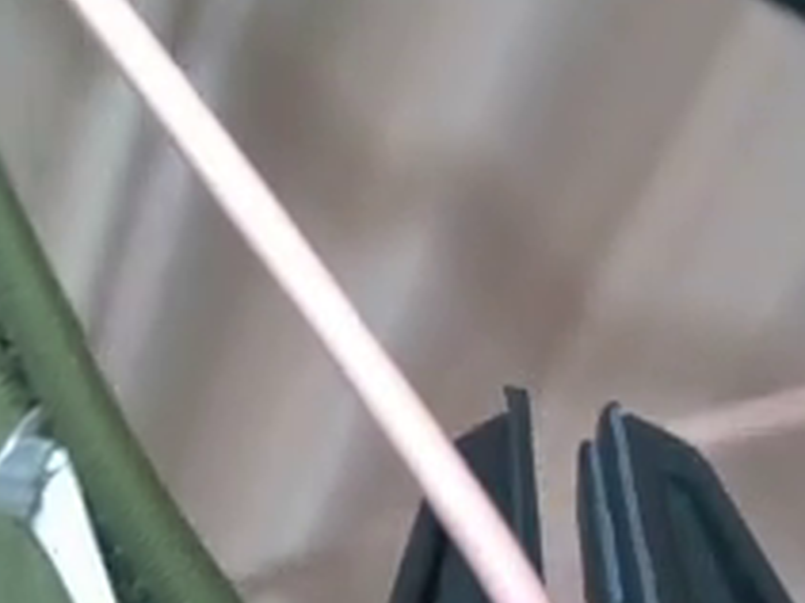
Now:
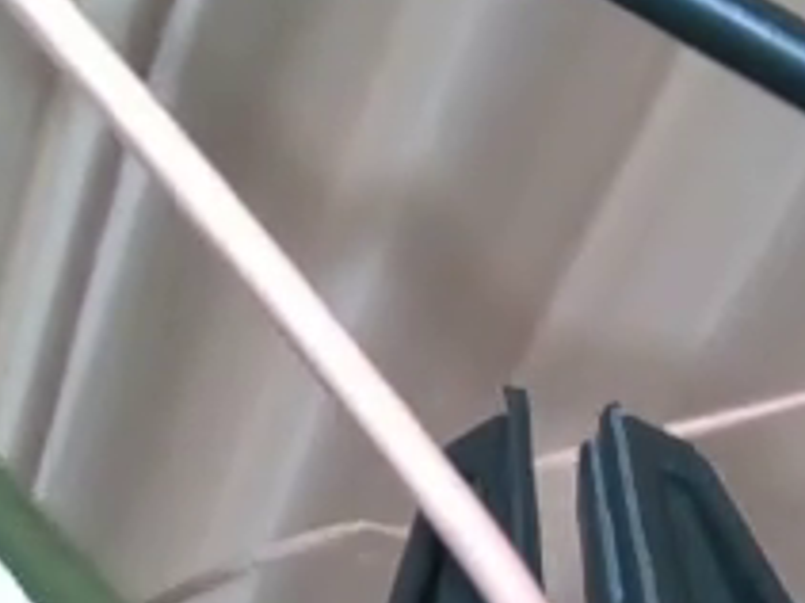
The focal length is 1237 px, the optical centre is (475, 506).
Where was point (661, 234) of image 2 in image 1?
[721, 208]
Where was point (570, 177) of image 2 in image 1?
[627, 149]
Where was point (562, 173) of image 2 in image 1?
[619, 145]
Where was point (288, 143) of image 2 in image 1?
[334, 115]
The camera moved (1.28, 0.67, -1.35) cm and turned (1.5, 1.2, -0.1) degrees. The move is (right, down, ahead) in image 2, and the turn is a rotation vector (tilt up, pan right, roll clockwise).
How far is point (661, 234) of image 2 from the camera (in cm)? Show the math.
Match in image 1: (721, 208)
Lens distortion: small
With the camera's turn undone = (721, 208) rotated by (-1.5, -1.2, 0.1) degrees = (693, 244)
Disparity in x = 693 - 661 = 32 px
Pixels from centre = 693 - 475 = 218 px
Depth = (focal length * move right - pixels from centre * move ahead) / disparity = (1237 * 1.28 - 218 * (-1.35)) / 32 = (1583.36 - (-294.3)) / 32 = 1877.66 / 32 = 58.7 cm
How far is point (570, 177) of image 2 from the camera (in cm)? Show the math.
Match in image 1: (627, 149)
Lens distortion: small
With the camera's turn undone = (627, 149) rotated by (-1.5, -1.2, 0.1) degrees = (600, 185)
Disparity in x = 600 - 570 = 30 px
Pixels from centre = 600 - 475 = 125 px
Depth = (focal length * move right - pixels from centre * move ahead) / disparity = (1237 * 1.28 - 125 * (-1.35)) / 30 = (1583.36 - (-168.75)) / 30 = 1752.11 / 30 = 58.4 cm
